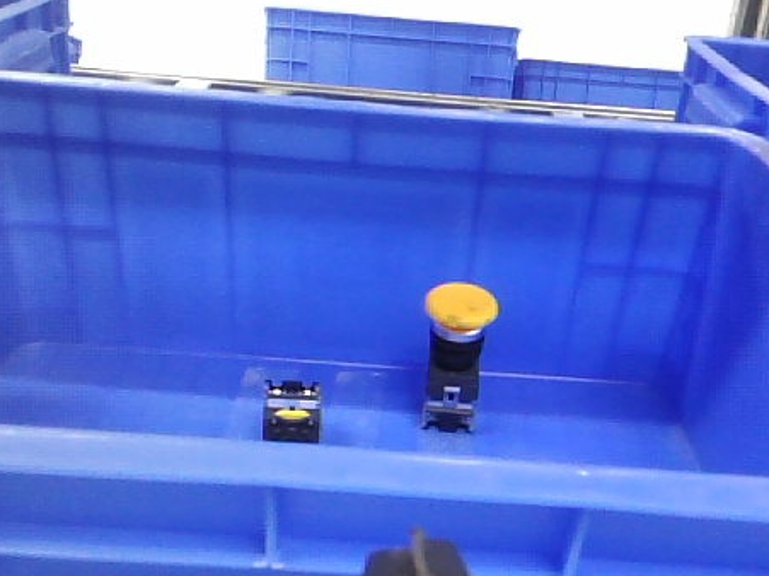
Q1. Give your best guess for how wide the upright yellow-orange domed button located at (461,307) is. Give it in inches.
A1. 1.5in

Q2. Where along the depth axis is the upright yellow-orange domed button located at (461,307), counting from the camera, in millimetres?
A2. 420mm

